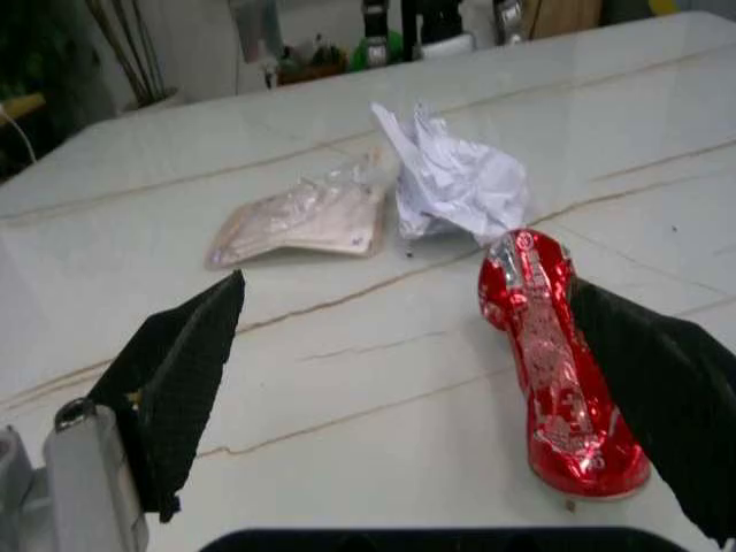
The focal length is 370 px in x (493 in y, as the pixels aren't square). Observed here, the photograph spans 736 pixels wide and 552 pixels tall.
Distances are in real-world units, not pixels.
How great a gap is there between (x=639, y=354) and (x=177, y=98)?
2562 millimetres

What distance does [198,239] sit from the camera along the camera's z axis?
0.42 m

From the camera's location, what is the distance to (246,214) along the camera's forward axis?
1.415 feet

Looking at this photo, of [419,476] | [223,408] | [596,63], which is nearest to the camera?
[419,476]

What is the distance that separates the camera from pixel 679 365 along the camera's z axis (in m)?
0.08

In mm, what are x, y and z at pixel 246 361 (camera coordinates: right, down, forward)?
(-89, 51, 284)

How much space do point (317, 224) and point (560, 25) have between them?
78.52 inches

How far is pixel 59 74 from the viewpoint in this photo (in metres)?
2.31

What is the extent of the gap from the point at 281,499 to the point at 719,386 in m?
0.20

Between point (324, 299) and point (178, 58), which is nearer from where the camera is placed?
point (324, 299)

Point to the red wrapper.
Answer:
(552, 358)

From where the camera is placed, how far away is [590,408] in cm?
16.4

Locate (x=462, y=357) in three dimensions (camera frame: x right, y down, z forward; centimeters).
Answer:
(6.9, 4.3, 25.2)

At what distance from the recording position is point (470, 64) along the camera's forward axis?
0.65 meters

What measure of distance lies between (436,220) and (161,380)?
0.28 meters

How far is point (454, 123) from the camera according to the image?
19.68 inches

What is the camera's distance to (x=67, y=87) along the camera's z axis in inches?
94.95

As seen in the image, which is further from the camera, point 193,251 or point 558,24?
point 558,24
